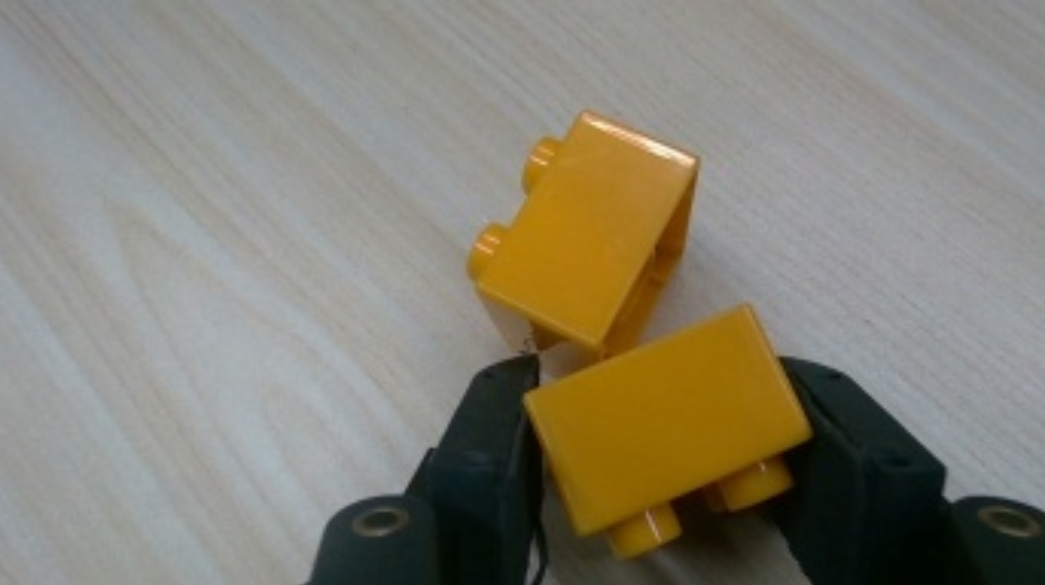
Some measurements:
How long do you think the glossy yellow brick at (x=674, y=421) is?
[A] 10.8 centimetres [B] 2.9 centimetres [C] 5.6 centimetres [D] 1.5 centimetres
Answer: B
How broad is the glossy yellow brick at (x=674, y=421)?
Answer: 1.7 centimetres.
Camera-to-glossy yellow brick at (x=674, y=421) range?
[A] 3.8 centimetres [B] 7.7 centimetres [C] 1.9 centimetres
Answer: B
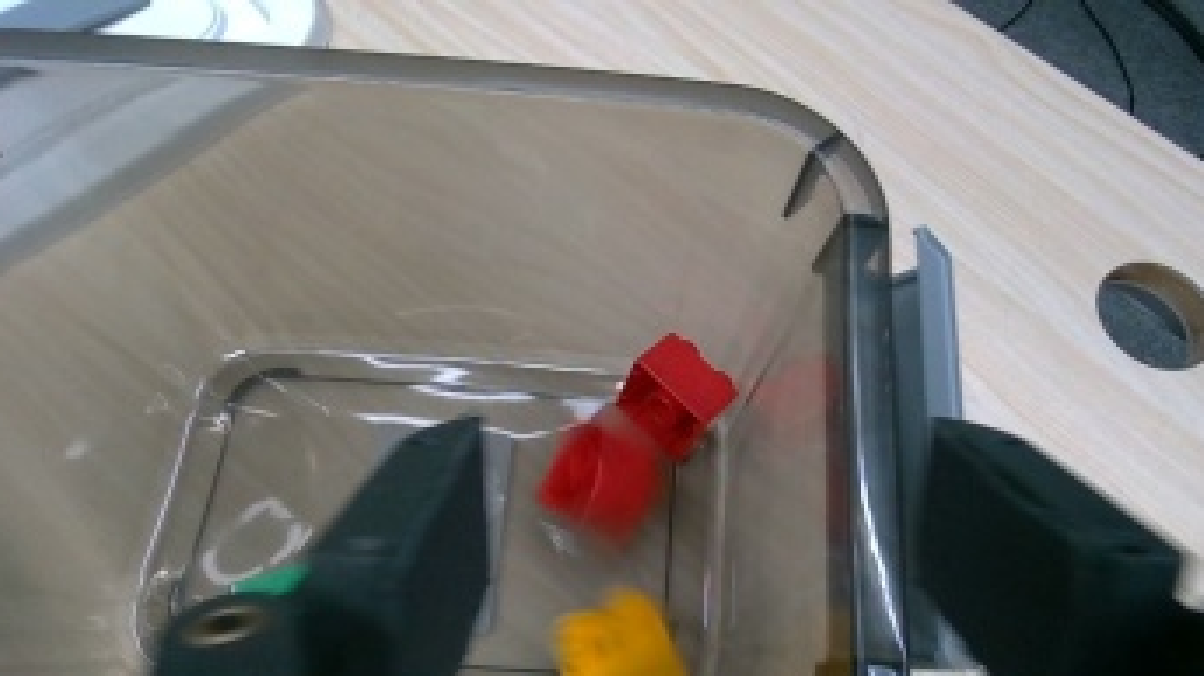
How broad is the red block at (x=680, y=394)?
[A] 3.2 centimetres [B] 1.7 centimetres [C] 6.0 centimetres [D] 0.9 centimetres
Answer: A
Camera-to-red block at (x=680, y=394) range?
[A] 55.3 centimetres [B] 25.4 centimetres
Answer: B
